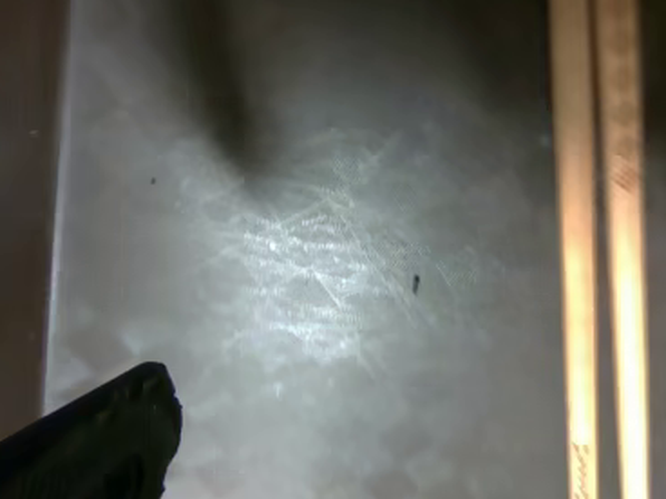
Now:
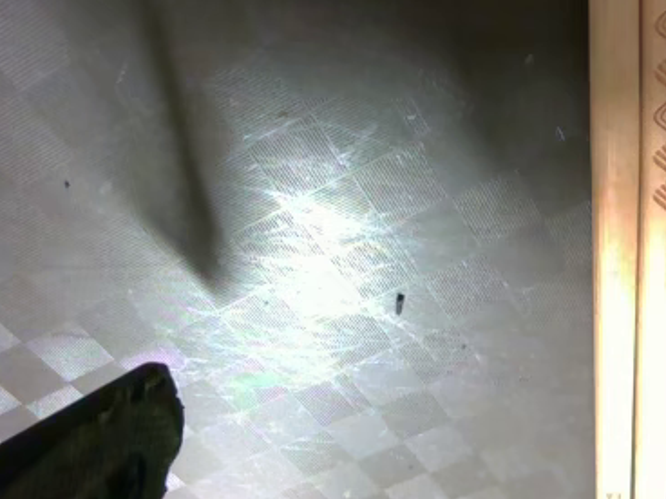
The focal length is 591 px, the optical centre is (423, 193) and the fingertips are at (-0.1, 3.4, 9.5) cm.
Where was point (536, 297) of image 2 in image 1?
[530, 280]
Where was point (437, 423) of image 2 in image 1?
[446, 397]
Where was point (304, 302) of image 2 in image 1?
[337, 282]
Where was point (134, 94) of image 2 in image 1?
[210, 108]
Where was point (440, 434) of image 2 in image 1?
[449, 408]
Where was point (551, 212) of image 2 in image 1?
[541, 204]
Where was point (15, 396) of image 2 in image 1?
[89, 366]
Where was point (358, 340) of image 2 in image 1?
[381, 317]
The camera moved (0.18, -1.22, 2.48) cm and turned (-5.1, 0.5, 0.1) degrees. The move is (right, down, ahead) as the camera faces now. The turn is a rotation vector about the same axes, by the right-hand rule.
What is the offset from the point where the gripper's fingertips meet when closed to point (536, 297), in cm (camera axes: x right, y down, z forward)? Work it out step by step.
In image 1: (530, 280)
Lens distortion: small
Without the rotation = (530, 280) rotated by (5.1, -0.5, -0.1) degrees = (524, 227)
Shift in y = 227 − 297 = -70 px
Pixels from centre = 227 − 193 = 34 px
Depth = (focal length × move down − pixels from centre × move ahead) ÷ shift = (591 × (-1.22) − 34 × 2.48) ÷ (-70) = (-721.02 − 84.32) ÷ (-70) = -805.34 ÷ (-70) = 11.5 cm
Right of the camera = (x − centre x) × depth ÷ focal length = (536 − 423) × 11.5 ÷ 591 = 2.2 cm
Down from the camera = (y − centre y) × depth ÷ focal length = (297 − 193) × 11.5 ÷ 591 = 2.0 cm
Offset = (right, down, depth) − fingertips = (2.2, 2.0, 11.5) − (-0.1, 3.4, 9.5) = (2.3, -1.4, 2.0) cm
Would closing now pinch that exact spot? no
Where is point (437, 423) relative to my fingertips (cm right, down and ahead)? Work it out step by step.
In image 1: (446, 397)
Lens distortion: small
Without the rotation = (446, 397) rotated by (5.1, -0.5, -0.1) degrees = (441, 340)
Shift in y = 340 − 423 = -83 px
Pixels from centre = 340 − 193 = 147 px
Depth = (focal length × move down − pixels from centre × move ahead) ÷ shift = (591 × (-1.22) − 147 × 2.48) ÷ (-83) = (-721.02 − 364.56) ÷ (-83) = -1085.58 ÷ (-83) = 13.1 cm
Right of the camera = (x − centre x) × depth ÷ focal length = (437 − 423) × 13.1 ÷ 591 = 0.3 cm
Down from the camera = (y − centre y) × depth ÷ focal length = (423 − 193) × 13.1 ÷ 591 = 5.1 cm
Offset = (right, down, depth) − fingertips = (0.3, 5.1, 13.1) − (-0.1, 3.4, 9.5) = (0.4, 1.7, 3.6) cm
Would closing now pinch that exact spot? no
